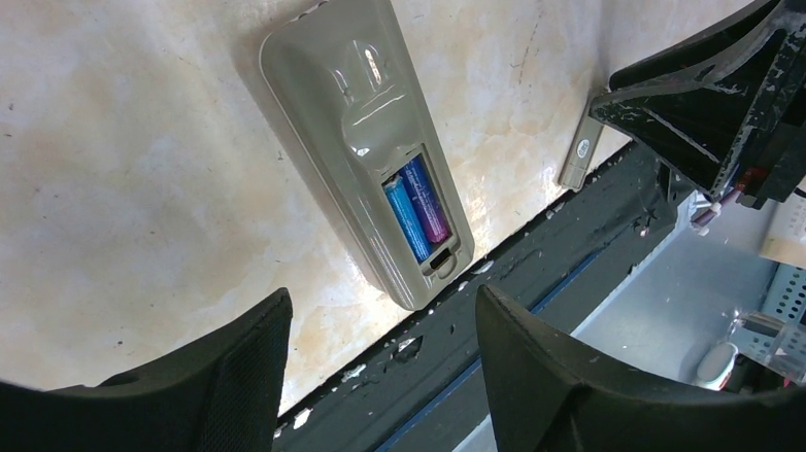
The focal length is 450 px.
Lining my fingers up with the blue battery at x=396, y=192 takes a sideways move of 0.4 centimeters to the right.
